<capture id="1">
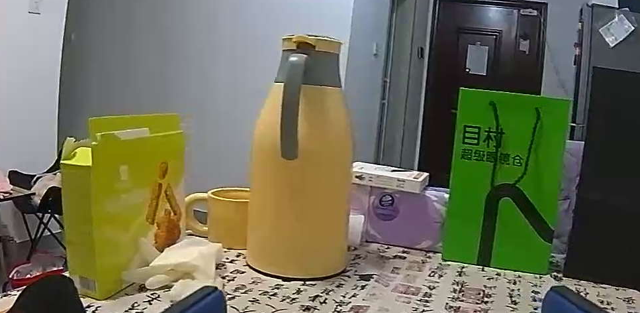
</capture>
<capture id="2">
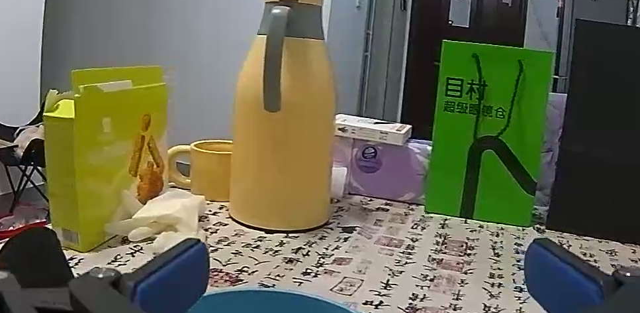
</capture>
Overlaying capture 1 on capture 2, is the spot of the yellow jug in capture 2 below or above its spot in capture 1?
above
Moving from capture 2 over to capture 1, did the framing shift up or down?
up
